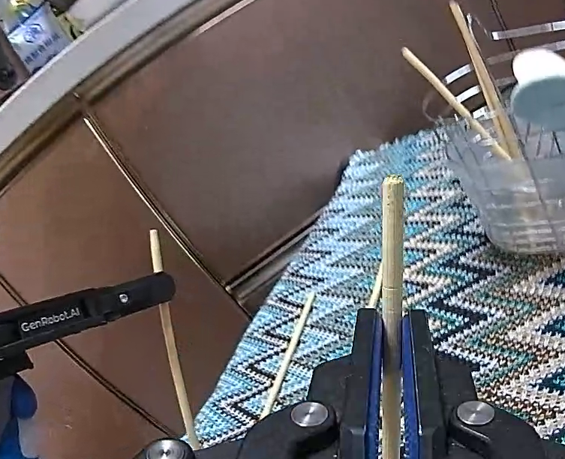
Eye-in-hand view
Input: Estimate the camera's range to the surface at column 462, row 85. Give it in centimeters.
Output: 62.3 centimeters
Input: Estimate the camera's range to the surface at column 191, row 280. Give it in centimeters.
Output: 64.2 centimeters
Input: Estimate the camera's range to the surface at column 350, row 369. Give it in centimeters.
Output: 9.6 centimeters
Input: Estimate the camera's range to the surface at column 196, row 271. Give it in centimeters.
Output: 63.8 centimeters
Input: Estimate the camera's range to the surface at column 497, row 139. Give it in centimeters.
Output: 29.4 centimeters
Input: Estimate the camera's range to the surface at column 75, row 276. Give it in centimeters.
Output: 59.9 centimeters
